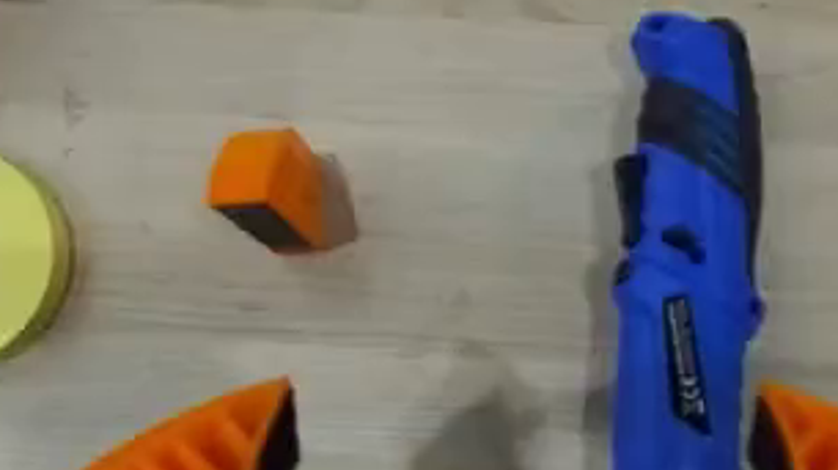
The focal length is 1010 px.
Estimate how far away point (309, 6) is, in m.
0.410
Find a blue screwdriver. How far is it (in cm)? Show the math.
Location: (691, 171)
Opposite edges: (619, 324), (759, 324)
Apparent size = 759 − 619 = 140 px
True size ≈ 5.0 cm
Depth = focal length × true size ÷ apparent size = 1010 × 5.0 ÷ 140 = 36.1 cm
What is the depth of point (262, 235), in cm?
35.5
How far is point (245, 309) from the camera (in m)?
0.400
